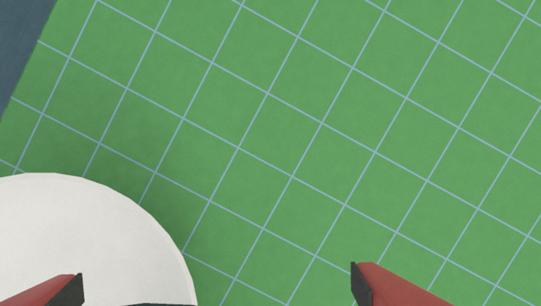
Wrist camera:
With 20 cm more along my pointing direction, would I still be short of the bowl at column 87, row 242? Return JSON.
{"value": false}
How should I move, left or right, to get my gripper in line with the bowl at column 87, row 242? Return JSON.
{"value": "left"}
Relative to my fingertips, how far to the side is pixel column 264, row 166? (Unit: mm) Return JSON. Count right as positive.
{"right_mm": 17}
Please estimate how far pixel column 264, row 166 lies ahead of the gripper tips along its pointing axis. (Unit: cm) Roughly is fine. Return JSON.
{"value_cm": 12}
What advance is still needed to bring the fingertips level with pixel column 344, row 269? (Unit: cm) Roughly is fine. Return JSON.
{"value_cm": 11}
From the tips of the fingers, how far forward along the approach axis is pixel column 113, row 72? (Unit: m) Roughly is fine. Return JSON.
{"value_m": 0.12}
